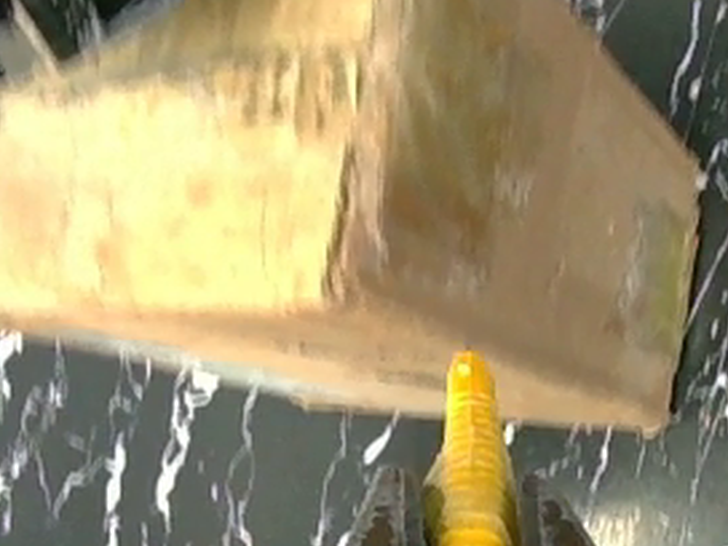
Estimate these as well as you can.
Q1. How far does the camera sit from the yellow implement at <467, 421>? Use centimetres.
A1. around 15.4 cm

Q2. The surface at <322, 244> is how far from the camera? Use centimetres.
A2. around 20.1 cm

Q3. Compute the norm of the vector from the surface at <322, 244> to the yellow implement at <467, 421>. Use centimetres.
A3. around 5.9 cm

Q4. Which is farther away in this picture, the surface at <424, 38> or the surface at <501, 351>?
A4. the surface at <501, 351>

